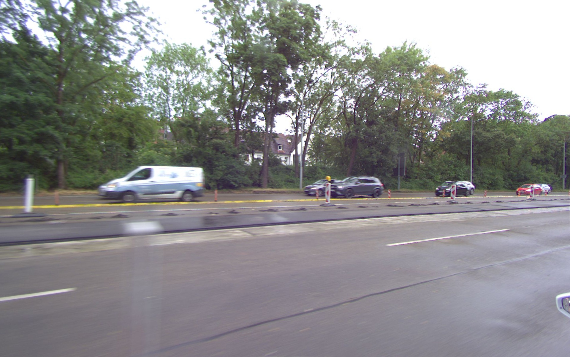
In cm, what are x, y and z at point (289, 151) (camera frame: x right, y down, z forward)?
(42, -690, 7139)

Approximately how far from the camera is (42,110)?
854 inches

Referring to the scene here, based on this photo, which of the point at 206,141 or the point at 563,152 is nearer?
the point at 206,141

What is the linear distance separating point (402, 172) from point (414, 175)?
350 centimetres

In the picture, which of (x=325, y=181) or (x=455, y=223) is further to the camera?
(x=325, y=181)

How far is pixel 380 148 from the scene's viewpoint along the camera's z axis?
109 ft

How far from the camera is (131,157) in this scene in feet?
82.0

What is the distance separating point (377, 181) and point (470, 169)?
26018mm

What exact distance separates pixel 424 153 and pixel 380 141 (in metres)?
18.0

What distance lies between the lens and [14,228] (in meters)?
7.57

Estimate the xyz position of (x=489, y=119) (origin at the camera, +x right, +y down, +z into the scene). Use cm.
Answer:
(3157, -911, 4554)

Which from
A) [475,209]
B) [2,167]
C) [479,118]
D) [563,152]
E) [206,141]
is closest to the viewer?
[475,209]

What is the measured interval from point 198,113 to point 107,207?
40.8ft

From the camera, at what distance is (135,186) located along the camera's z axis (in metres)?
15.1

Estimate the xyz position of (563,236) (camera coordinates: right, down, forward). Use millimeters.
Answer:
(7838, 1525, 8305)

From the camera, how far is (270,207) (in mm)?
13239

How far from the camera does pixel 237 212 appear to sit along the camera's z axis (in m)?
11.5

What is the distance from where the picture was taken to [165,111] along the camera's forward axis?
43818 millimetres

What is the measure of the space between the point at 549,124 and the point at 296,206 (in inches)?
2259

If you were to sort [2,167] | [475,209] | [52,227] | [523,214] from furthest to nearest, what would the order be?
[2,167] > [475,209] > [523,214] > [52,227]

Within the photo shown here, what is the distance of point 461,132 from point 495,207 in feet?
106

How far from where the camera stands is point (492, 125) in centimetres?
4429

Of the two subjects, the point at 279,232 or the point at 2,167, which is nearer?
the point at 279,232
